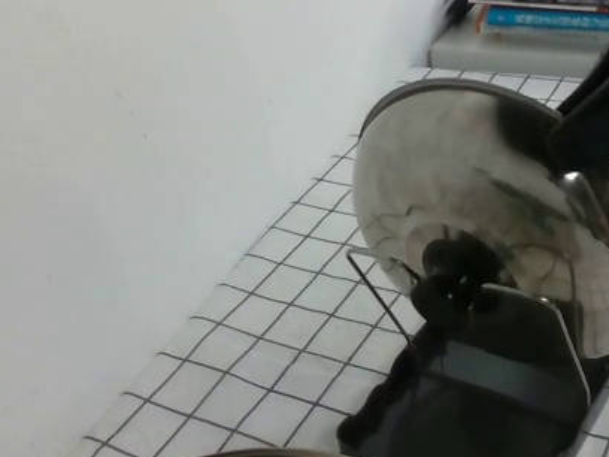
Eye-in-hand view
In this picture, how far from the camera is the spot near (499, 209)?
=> Around 20.1 inches.
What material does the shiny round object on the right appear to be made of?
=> It appears to be made of polished metal.
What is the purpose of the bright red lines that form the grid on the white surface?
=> The lines that form the grid are not red but dark, and their purpose is not evident from the photo.
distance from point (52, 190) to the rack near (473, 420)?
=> It comes to 13.0 inches.
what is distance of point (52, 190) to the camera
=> Close to 23.2 inches.
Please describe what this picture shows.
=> The picture shows a shiny round object with a black knob at its centre, held upright by bent wires above a dark base, on a white surface with a black grid pattern beside a plain white area, with books partly visible in the background.
